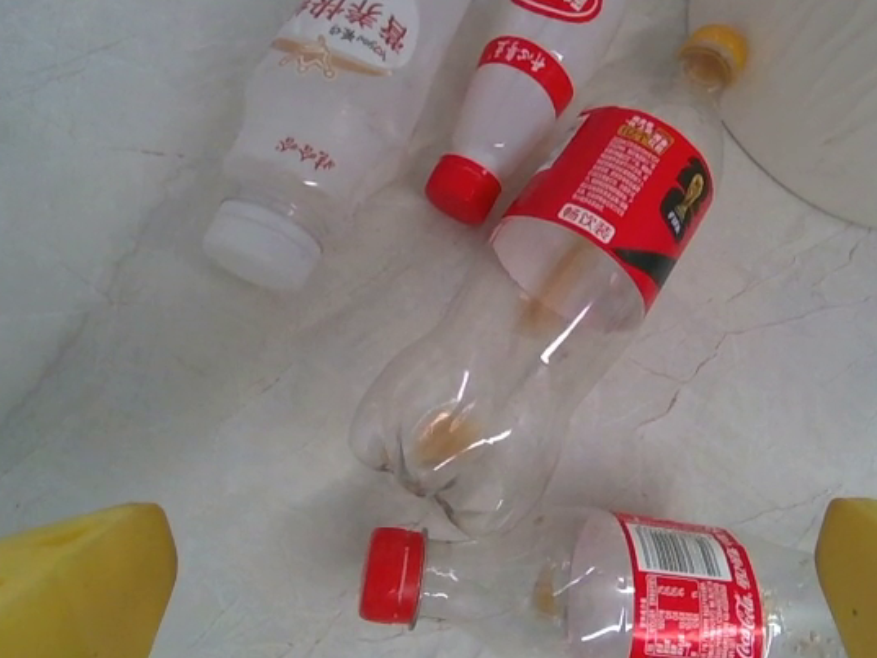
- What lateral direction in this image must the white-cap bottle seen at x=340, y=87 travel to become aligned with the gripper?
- Right
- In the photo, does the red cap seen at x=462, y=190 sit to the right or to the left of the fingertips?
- Left
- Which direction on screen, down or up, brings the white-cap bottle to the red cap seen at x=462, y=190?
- Down
